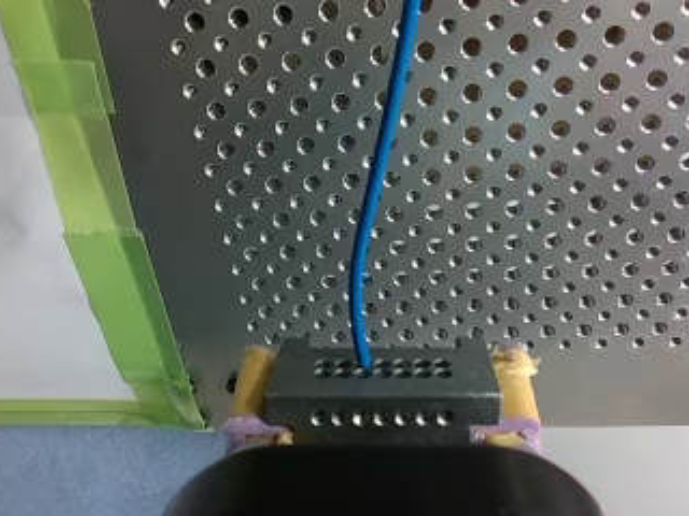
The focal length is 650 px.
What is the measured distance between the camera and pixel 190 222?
0.35m

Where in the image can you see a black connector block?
(375,394)

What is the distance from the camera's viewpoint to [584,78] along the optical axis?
28.4 cm

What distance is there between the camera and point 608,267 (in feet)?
1.09

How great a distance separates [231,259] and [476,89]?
15.7cm

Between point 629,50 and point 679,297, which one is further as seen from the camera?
point 679,297

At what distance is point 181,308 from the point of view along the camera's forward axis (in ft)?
1.25

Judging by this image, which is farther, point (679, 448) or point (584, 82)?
point (679, 448)

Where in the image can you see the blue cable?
[375,194]

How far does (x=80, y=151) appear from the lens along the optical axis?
331 millimetres

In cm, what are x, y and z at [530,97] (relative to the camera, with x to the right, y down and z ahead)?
(8.4, -7.2, 29.1)

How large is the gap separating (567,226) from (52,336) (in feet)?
1.00

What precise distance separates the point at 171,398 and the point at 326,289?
0.454 ft

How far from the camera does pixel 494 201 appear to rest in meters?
0.32

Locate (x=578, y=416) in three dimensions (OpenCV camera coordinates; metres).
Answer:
(0.145, 0.098, 0.393)

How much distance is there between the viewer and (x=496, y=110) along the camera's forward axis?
11.81 inches

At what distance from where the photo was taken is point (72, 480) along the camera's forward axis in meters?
0.48

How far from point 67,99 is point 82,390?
201mm

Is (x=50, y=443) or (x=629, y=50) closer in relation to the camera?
(x=629, y=50)
